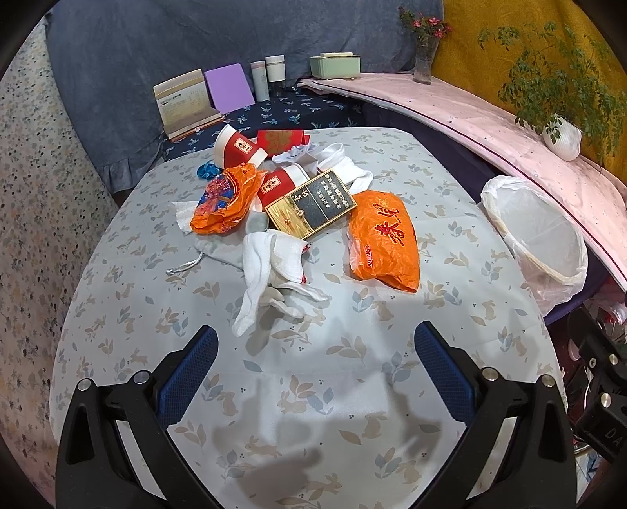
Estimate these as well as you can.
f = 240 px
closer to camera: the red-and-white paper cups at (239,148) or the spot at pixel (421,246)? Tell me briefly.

The spot at pixel (421,246), it seems.

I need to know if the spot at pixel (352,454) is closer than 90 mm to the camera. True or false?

false

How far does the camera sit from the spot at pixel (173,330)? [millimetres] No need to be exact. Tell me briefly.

214 mm from the camera.

